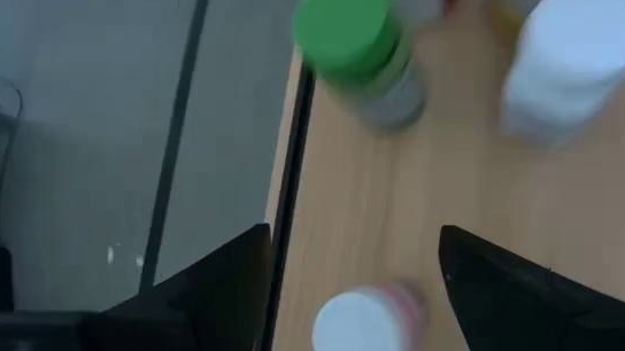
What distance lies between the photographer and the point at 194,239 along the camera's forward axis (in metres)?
1.417

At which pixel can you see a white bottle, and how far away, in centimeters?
(586, 39), 12.2 centimeters

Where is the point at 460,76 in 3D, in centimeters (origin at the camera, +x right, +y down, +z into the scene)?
(8.9, -6.0, 22.1)

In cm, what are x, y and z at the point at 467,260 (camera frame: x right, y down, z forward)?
(3.7, 2.1, 8.8)

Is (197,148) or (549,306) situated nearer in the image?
(549,306)

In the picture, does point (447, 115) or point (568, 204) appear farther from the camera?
point (447, 115)

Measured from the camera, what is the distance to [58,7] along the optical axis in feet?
6.731

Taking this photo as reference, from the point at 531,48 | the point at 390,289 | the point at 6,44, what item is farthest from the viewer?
the point at 6,44

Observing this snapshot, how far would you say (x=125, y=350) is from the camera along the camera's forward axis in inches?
1.57

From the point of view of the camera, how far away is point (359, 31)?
0.481 ft

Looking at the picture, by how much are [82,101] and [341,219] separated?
1.980 m

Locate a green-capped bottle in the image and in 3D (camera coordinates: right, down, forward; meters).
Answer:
[354, 28], at (0.017, -0.059, 0.148)

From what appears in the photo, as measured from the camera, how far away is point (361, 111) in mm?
197

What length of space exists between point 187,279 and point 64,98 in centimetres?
221.7

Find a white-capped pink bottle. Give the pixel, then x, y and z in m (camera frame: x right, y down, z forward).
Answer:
[359, 332], at (0.019, 0.063, 0.147)

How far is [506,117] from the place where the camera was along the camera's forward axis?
195 mm

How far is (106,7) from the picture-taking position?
6.171ft

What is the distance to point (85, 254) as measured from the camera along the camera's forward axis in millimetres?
1634

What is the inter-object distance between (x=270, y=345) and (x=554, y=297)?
0.226m

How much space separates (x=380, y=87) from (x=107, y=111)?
1854 mm
